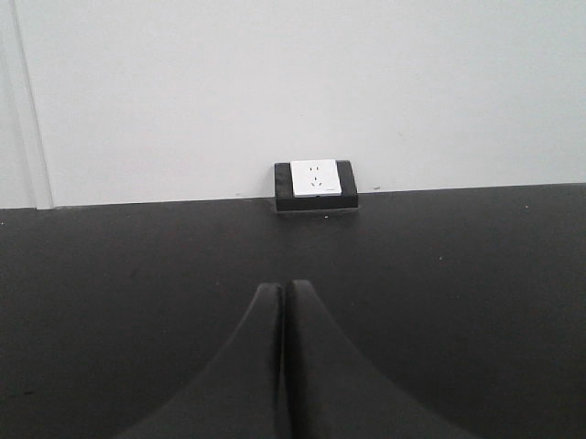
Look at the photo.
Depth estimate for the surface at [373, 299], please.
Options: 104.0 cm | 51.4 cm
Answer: 51.4 cm
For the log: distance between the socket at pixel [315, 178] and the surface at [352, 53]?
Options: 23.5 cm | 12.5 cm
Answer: 23.5 cm
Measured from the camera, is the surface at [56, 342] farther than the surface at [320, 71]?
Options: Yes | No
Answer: No
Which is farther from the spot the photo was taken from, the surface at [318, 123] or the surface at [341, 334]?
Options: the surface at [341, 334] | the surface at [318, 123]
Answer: the surface at [318, 123]
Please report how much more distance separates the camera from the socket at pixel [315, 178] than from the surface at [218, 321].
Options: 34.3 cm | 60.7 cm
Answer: 34.3 cm
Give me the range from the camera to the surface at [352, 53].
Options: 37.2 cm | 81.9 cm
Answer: 81.9 cm
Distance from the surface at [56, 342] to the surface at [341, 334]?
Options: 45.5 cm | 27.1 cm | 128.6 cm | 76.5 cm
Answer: 45.5 cm
